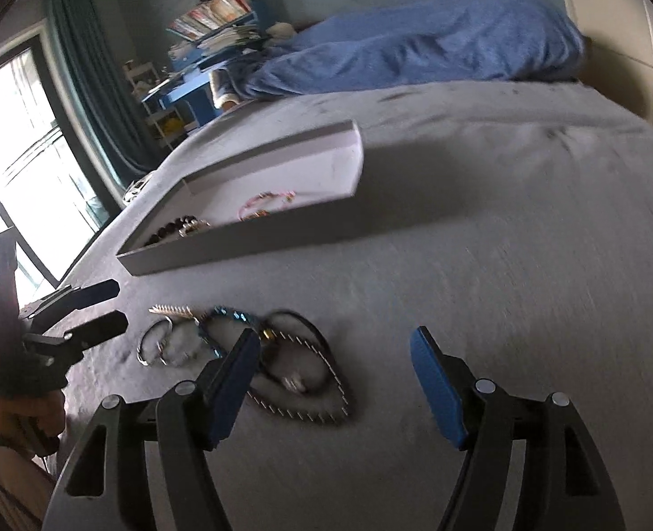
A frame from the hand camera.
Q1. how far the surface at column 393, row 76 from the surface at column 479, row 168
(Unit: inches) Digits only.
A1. 27

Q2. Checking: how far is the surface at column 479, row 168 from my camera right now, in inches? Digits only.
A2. 9

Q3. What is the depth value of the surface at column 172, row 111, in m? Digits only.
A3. 1.78

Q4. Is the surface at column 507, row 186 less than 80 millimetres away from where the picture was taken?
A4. no

